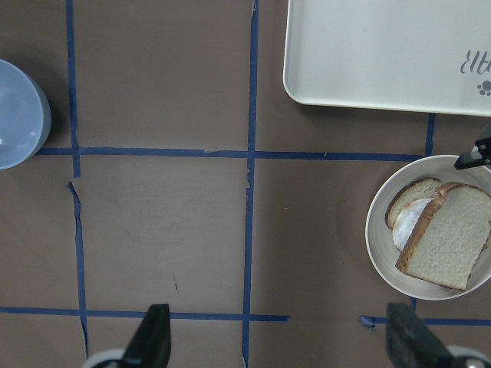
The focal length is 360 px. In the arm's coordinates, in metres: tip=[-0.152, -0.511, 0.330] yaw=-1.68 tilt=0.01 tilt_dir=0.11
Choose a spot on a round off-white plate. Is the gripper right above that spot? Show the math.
Round off-white plate: pixel (384, 253)
Spot straight below the gripper: (259, 202)
Gap right in the image: about 0.172 m
Gap up in the image: about -0.073 m
Image right, in the arm's axes = (cos(yaw), sin(yaw)) = (cos(-1.68), sin(-1.68)) = (-0.109, -0.994)
Image up, in the arm's axes = (-sin(yaw), cos(yaw)) = (0.994, -0.109)
Move = gap right * image right + gap up * image up = 0.172 * (-0.109, -0.994) + (-0.073) * (0.994, -0.109) = (-0.091, -0.163) m
Goal = tip + move = (-0.152, -0.511) + (-0.091, -0.163) = (-0.243, -0.674) m
Length of the move = sqrt((-0.091)^2 + (-0.163)^2) = 0.187 m
Lined up (within 0.02 m)? 0.187 >= 0.02, so no
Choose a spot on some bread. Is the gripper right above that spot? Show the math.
Bread: pixel (447, 241)
Spot straight below the gripper: (259, 202)
Gap right in the image: about 0.240 m
Gap up in the image: about -0.048 m
Image right, in the arm's axes = (cos(yaw), sin(yaw)) = (cos(-1.68), sin(-1.68)) = (-0.109, -0.994)
Image up, in the arm's axes = (-sin(yaw), cos(yaw)) = (0.994, -0.109)
Move = gap right * image right + gap up * image up = 0.240 * (-0.109, -0.994) + (-0.048) * (0.994, -0.109) = (-0.074, -0.233) m
Goal = tip + move = (-0.152, -0.511) + (-0.074, -0.233) = (-0.226, -0.744) m
Length of the move = sqrt((-0.074)^2 + (-0.233)^2) = 0.244 m
Lined up (within 0.02 m)? 0.244 >= 0.02, so no
